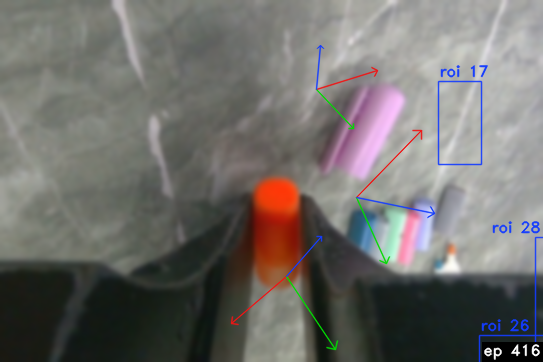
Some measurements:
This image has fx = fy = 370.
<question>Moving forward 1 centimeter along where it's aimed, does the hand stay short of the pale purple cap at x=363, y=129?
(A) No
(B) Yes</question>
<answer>(B) Yes</answer>
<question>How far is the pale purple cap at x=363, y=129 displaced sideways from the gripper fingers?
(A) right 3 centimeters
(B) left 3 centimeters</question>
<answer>(A) right 3 centimeters</answer>
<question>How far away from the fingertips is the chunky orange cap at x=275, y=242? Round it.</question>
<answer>2 centimeters.</answer>
